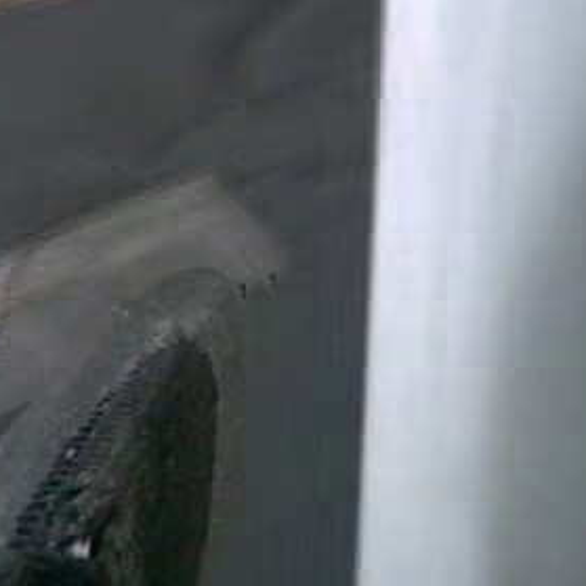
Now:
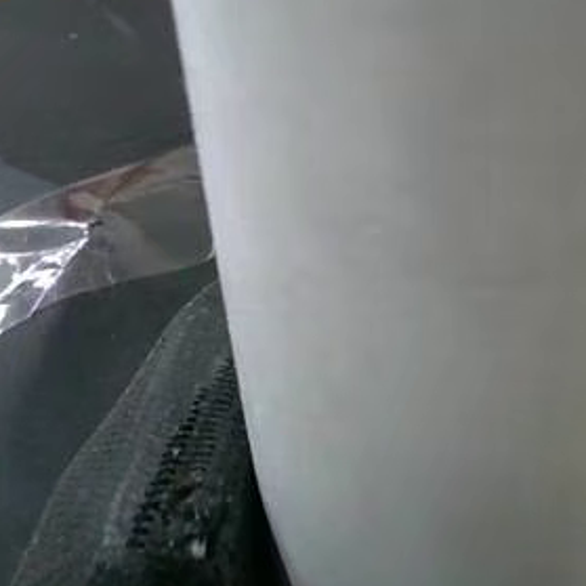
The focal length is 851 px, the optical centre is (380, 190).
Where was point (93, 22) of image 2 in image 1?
out of view
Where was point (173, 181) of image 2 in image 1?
[78, 276]
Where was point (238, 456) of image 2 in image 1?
on the gripper
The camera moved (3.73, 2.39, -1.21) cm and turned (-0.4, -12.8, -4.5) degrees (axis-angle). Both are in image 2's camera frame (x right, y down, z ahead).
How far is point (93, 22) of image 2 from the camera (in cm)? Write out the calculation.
In image 1: out of view, so can't triangulate
Depth by eye ≈ 41.8 cm
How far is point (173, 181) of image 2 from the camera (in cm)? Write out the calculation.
In image 1: (78, 276)
Lens distortion: small
Without the rotation = (78, 276) rotated by (0.4, 12.8, 4.5) degrees = (274, 250)
Parallax in x = 274 − 173 = 101 px
Pixels from centre = 274 − 380 = -106 px
Depth = (focal length × move right − pixels from centre × move ahead) / parallax = (851 × 3.73 − (-106) × (-1.21)) / 101 = (3174.23 − 128.26) / 101 = 3045.97 / 101 = 30.2 cm
